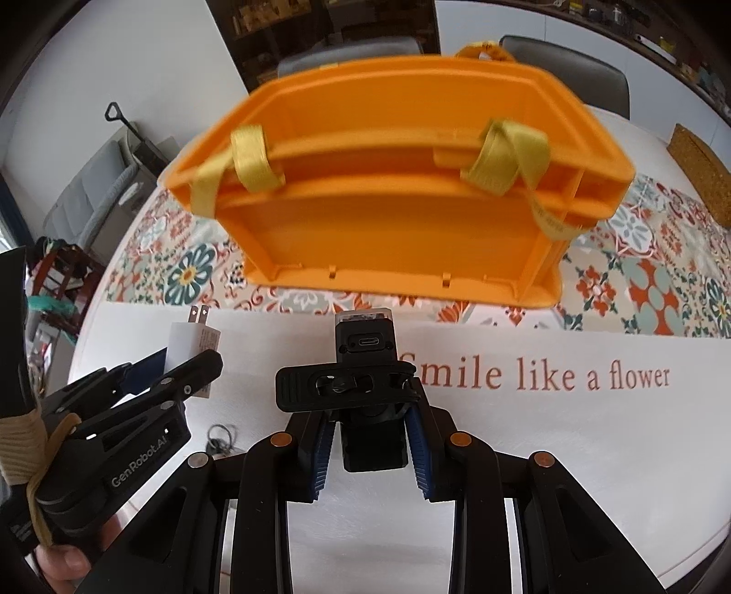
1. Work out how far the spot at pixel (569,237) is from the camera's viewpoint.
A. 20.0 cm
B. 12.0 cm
B.
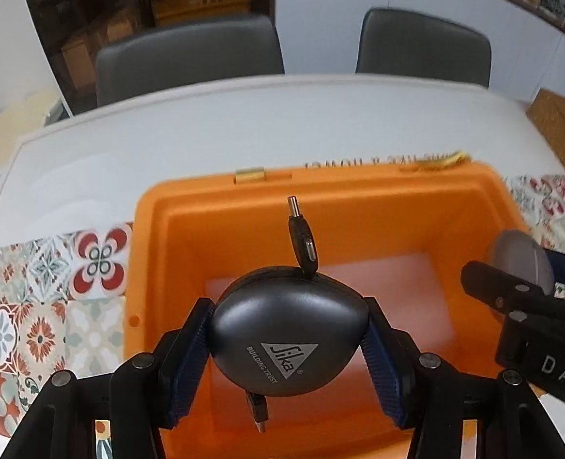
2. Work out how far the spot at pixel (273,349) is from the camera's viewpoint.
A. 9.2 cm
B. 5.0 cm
A.
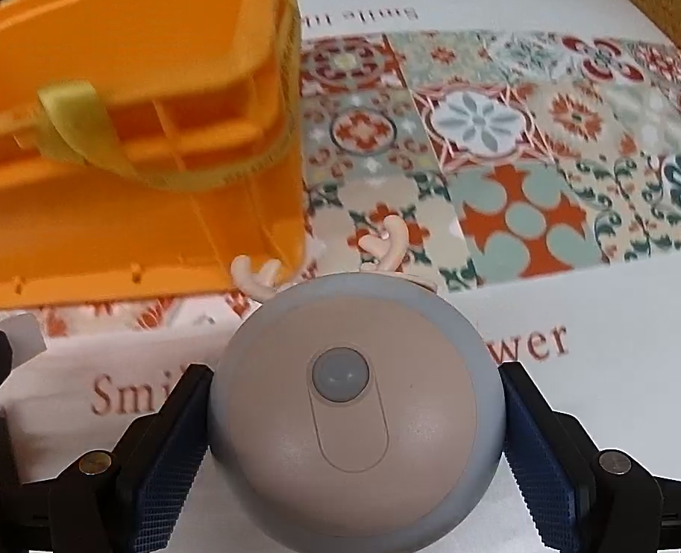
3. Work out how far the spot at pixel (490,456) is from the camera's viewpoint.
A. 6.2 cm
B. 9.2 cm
B.
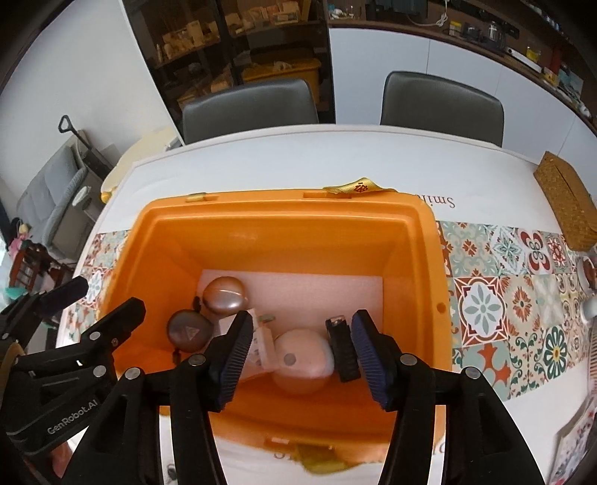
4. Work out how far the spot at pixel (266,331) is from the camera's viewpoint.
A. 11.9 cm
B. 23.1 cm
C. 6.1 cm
B.
